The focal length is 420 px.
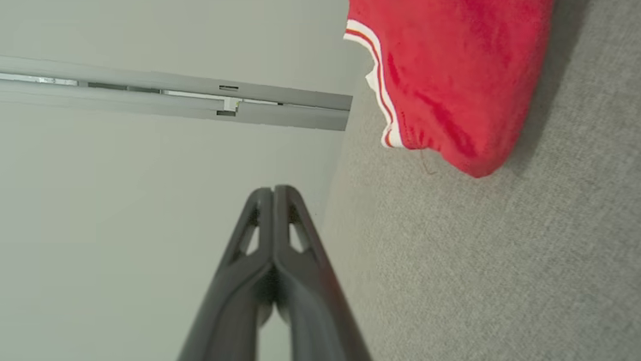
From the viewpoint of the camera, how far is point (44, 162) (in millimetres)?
470

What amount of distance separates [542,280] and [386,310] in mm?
106

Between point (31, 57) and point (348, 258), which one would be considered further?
point (31, 57)

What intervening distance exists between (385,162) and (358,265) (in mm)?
73

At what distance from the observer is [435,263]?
0.699 feet

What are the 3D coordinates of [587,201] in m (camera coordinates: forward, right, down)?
(0.145, 0.083, 0.006)

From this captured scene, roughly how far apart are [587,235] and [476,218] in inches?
1.87

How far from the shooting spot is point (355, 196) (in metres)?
0.299

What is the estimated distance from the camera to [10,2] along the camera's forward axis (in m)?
0.421

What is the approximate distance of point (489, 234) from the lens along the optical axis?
182mm

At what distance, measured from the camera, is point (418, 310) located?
224 millimetres

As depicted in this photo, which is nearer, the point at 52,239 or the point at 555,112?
the point at 555,112

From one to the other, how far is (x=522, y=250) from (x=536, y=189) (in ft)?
0.078

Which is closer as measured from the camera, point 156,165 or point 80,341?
point 156,165

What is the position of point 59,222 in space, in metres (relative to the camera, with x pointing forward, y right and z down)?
(0.520, -0.346, 0.057)

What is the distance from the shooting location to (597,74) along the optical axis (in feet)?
0.467

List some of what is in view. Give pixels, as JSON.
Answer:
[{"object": "red garment", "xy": [453, 3]}]

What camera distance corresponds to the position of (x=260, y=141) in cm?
57.8
